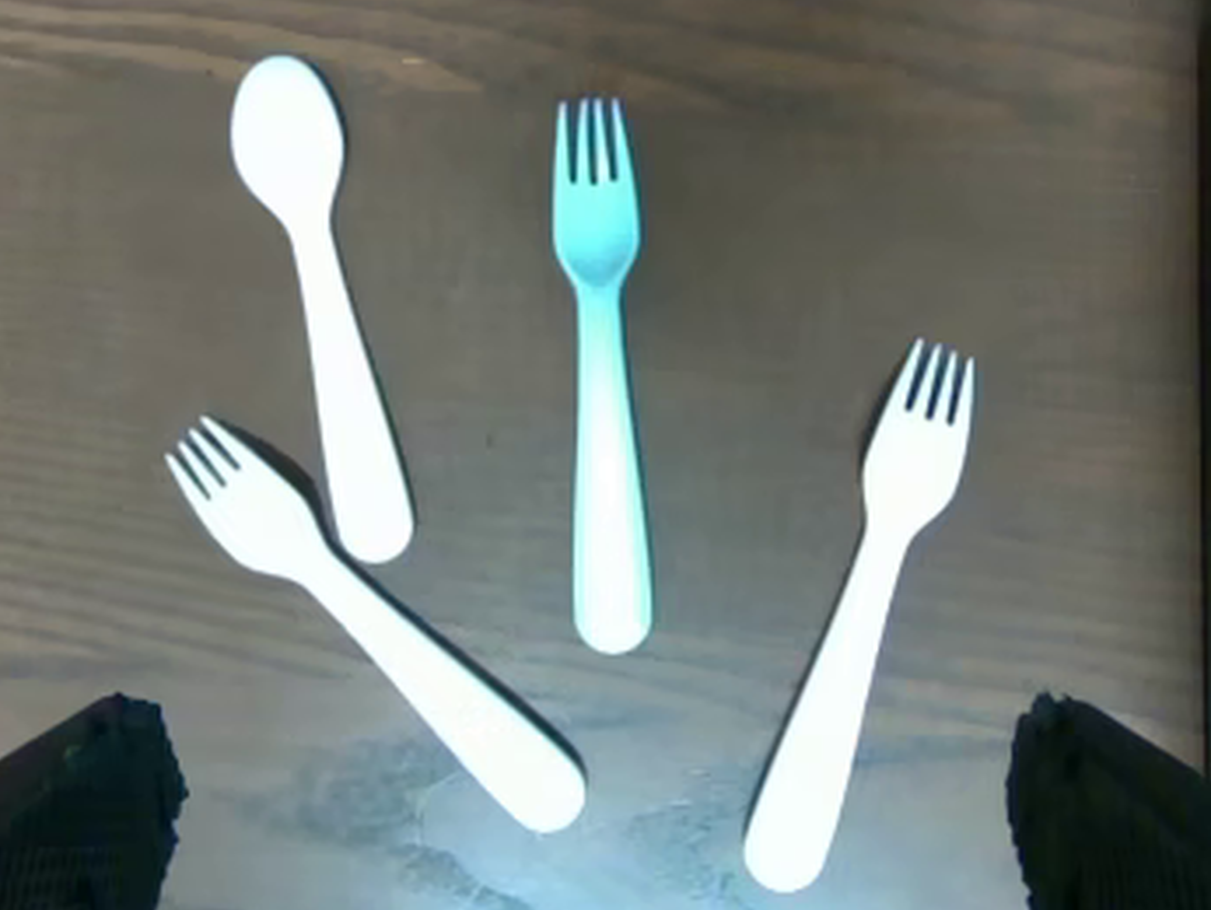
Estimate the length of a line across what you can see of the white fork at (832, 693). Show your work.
True size ≈ 15.9 cm
Edge pixels: (765, 883), (952, 355)
Apparent size = sqrt((952 - 765)^2 + (883 - 355)^2) = 560 px
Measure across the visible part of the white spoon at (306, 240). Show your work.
True size ≈ 16.0 cm
Edge pixels: (272, 57), (366, 563)
Apparent size = sqrt((366 - 272)^2 + (563 - 57)^2) = 515 px
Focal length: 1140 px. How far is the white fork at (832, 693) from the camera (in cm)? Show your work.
Depth = focal length * true size / apparent size = 1140 * 15.9 / 560 = 32.4 cm
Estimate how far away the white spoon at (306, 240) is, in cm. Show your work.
Depth = focal length * true size / apparent size = 1140 * 16.0 / 515 = 35.4 cm
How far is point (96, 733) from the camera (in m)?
0.089
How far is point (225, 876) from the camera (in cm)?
32.8
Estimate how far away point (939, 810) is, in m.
0.317
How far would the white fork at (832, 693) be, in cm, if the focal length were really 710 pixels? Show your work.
Depth = focal length * true size / apparent size = 710 * 15.9 / 560 = 20.2 cm
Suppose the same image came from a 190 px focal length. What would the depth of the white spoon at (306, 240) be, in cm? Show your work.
Depth = focal length * true size / apparent size = 190 * 16.0 / 515 = 5.9 cm
